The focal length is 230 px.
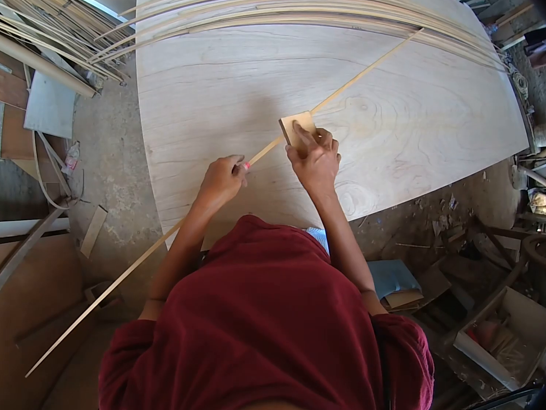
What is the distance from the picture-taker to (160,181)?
49.8cm

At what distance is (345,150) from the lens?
58.2 cm

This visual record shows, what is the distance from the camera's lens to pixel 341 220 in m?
0.37

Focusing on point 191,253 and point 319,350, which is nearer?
point 319,350

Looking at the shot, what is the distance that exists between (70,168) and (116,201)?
1.552 feet

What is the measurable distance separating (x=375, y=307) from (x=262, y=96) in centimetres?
52.9

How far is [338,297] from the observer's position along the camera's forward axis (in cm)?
22.9

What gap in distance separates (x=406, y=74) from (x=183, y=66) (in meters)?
0.75

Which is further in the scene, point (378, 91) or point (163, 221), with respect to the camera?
point (378, 91)

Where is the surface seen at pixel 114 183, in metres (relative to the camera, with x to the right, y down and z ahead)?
(-0.980, -0.137, 1.157)

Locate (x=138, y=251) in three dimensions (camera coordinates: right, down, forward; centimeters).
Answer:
(-83.7, 30.0, 121.3)

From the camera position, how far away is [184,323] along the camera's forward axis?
0.620 ft

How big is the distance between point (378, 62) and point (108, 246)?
1711 millimetres

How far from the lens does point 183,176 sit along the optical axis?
50.8 cm

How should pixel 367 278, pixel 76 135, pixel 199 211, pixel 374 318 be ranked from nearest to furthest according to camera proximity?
pixel 374 318, pixel 199 211, pixel 367 278, pixel 76 135

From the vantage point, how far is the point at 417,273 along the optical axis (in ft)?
4.29

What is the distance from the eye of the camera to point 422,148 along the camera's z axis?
62.2cm

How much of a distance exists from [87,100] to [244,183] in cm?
159.2

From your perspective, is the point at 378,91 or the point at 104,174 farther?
the point at 104,174

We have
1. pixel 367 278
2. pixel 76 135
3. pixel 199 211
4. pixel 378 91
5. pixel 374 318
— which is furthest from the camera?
pixel 76 135

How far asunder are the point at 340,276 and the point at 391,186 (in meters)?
0.45

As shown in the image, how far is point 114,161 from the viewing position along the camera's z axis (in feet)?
3.74

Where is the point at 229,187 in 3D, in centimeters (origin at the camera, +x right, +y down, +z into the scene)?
(-6.4, -2.6, 33.1)
